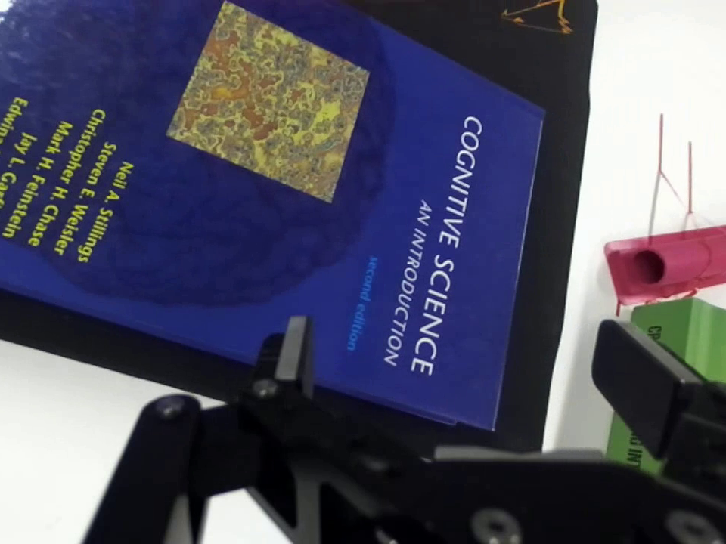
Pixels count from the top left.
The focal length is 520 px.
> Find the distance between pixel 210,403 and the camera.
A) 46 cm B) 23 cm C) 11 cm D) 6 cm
B
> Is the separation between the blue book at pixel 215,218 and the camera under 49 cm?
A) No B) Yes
B
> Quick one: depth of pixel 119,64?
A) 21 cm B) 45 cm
A
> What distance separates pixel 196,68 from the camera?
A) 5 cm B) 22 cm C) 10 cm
B
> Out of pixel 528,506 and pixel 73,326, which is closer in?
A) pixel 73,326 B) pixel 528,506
B
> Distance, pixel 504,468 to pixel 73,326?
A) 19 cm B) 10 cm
A
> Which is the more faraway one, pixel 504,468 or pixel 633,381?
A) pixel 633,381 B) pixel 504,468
A
